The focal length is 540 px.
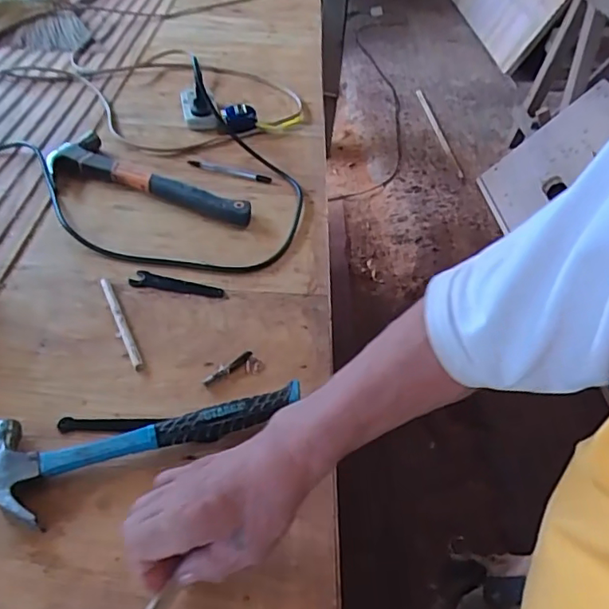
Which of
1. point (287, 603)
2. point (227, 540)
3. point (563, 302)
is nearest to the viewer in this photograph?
point (563, 302)

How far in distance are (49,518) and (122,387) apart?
0.455 ft

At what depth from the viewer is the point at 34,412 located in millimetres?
513

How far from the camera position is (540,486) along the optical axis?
4.200ft

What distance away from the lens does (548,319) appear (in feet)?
1.122

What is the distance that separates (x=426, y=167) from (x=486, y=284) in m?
2.206

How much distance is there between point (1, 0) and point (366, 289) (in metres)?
1.313

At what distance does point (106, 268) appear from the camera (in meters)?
0.661

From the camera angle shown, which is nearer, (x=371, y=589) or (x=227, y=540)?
(x=227, y=540)

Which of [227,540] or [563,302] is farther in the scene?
[227,540]

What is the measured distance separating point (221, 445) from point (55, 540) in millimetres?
152

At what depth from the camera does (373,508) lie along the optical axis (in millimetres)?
1299

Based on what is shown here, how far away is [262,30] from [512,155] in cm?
134.0

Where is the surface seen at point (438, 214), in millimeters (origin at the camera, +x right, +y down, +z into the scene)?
(533, -358, 2160)

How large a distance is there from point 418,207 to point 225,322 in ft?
5.666

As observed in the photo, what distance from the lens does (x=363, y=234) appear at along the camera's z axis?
84.66 inches

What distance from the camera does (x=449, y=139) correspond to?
8.803 ft

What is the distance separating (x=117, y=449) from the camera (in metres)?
0.471

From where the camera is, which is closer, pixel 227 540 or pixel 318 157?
pixel 227 540

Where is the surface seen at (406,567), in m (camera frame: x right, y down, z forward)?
(0.240, 0.618, 1.270)

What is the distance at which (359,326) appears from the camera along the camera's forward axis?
175.1cm

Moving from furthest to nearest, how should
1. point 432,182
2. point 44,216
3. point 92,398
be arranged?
point 432,182 > point 44,216 > point 92,398

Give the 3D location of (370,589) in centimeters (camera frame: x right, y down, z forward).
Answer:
(15.3, 66.1, 125.5)
